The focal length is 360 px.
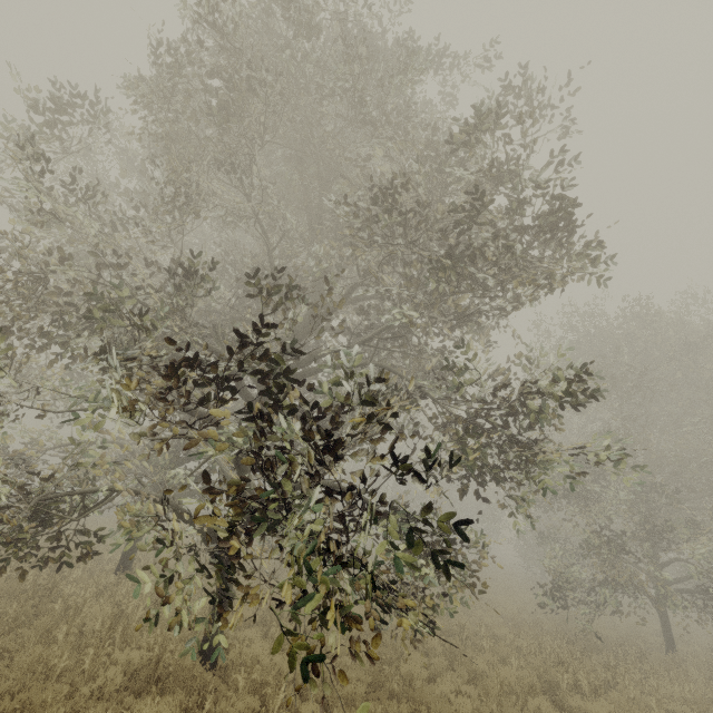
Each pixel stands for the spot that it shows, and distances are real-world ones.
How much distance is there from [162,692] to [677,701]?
37.0 ft

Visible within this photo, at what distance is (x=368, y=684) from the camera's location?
24.1 feet

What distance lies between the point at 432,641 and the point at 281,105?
1430 centimetres

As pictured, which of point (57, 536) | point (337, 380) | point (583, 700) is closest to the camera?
point (337, 380)

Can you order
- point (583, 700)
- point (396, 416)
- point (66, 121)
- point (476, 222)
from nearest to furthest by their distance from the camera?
point (396, 416), point (476, 222), point (66, 121), point (583, 700)

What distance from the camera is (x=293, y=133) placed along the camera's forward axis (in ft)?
31.7

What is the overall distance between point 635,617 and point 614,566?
1177 centimetres

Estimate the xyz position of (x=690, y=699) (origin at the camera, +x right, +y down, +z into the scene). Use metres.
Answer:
(8.30, 8.52, 8.87)

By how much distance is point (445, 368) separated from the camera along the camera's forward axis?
17.2ft

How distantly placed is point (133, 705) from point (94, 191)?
856 centimetres

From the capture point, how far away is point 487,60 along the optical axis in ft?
27.4

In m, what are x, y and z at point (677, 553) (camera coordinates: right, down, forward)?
(14.71, 9.00, 16.31)

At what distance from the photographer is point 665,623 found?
1375 cm

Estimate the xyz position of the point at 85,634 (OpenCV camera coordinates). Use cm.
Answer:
(-552, 565, 725)

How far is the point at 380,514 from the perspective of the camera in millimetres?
3404

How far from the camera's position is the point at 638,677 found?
9.82 meters

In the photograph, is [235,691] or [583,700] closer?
[235,691]

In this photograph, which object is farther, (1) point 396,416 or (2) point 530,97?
(2) point 530,97

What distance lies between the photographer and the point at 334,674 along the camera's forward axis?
285cm

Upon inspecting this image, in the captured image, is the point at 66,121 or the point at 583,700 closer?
the point at 66,121

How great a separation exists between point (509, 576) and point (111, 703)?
107 feet

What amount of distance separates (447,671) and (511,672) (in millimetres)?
1772

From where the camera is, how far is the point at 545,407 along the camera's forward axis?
548 cm
